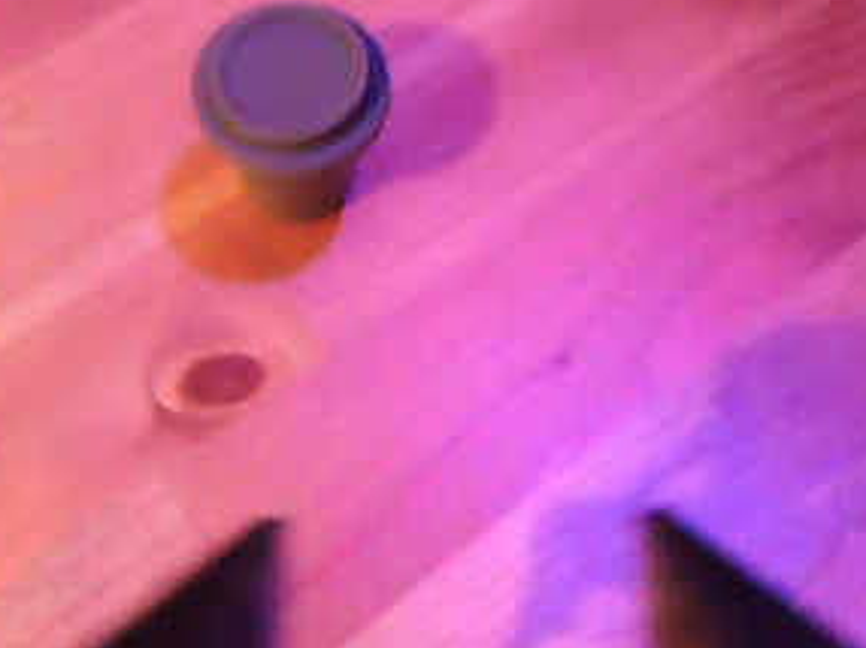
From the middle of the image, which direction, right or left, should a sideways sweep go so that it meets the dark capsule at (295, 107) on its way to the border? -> Left.
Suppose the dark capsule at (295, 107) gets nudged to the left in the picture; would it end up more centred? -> No.
